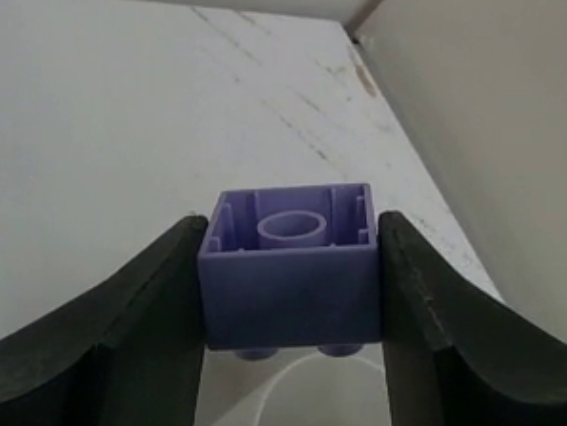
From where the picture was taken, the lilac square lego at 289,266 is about 13.0 centimetres away.
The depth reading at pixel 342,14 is 55.7 centimetres.
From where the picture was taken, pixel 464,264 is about 46.1 centimetres away.
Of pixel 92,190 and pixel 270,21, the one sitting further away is pixel 270,21.
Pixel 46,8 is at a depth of 39.8 centimetres.
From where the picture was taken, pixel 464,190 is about 51.0 centimetres away.
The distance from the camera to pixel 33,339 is 9.0 centimetres.
